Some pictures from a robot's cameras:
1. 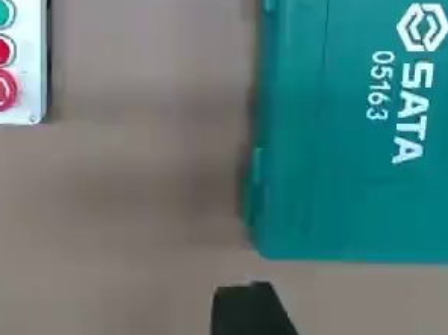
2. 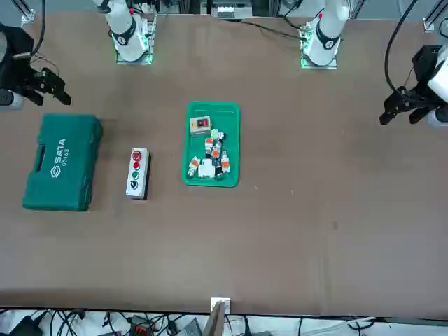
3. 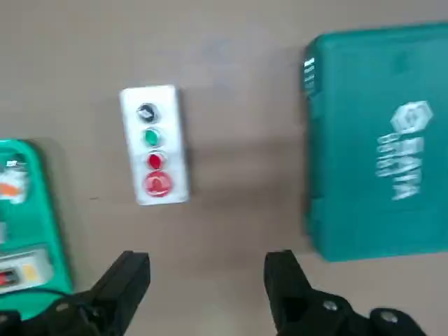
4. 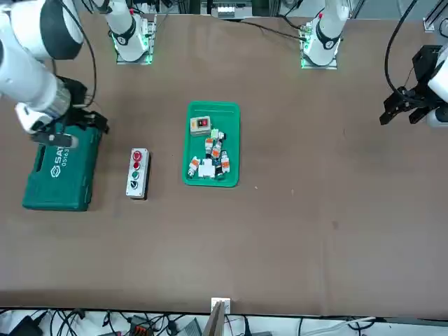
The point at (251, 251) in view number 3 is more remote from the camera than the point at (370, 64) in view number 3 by one hundred forty-seven millimetres.
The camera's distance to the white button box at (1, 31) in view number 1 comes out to four hundred seventy-four millimetres.
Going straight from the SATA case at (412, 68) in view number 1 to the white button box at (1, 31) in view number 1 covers three hundred fifty-five millimetres.
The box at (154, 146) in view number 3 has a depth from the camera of three hundred eighty millimetres.
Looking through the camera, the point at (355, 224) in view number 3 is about four hundred fifteen millimetres away.
